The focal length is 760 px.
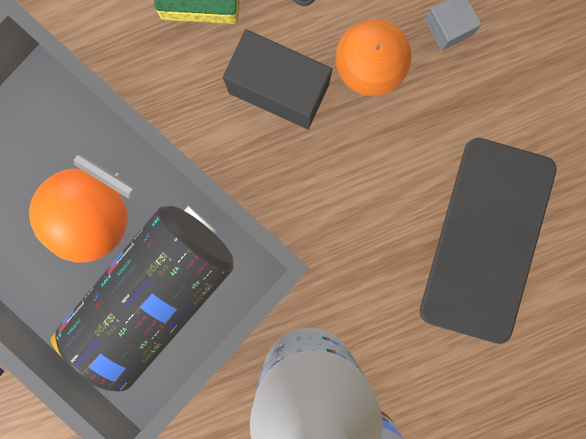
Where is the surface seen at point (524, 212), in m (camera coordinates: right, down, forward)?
(0.188, -0.006, 0.618)

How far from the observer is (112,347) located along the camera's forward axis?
0.504 metres

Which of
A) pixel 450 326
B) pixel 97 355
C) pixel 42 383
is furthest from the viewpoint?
pixel 450 326

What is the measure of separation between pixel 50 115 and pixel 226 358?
0.832 ft

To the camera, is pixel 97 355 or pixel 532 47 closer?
pixel 97 355

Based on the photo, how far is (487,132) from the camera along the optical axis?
24.79 inches

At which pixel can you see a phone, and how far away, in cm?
(488, 240), 61.7 cm

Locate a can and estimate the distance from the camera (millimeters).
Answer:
(143,299), 497 millimeters

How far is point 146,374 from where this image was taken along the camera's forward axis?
61.7 centimetres

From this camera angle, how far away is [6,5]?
559 mm

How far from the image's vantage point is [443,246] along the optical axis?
2.024 ft

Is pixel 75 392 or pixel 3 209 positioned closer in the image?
pixel 75 392

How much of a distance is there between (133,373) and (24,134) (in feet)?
0.766

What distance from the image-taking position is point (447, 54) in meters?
0.633

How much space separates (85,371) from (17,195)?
19.0 centimetres

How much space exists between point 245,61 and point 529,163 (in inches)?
9.65

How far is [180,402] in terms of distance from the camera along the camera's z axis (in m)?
0.545

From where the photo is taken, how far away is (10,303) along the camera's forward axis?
24.41 inches

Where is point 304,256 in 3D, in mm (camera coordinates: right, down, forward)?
(9, 30, 625)
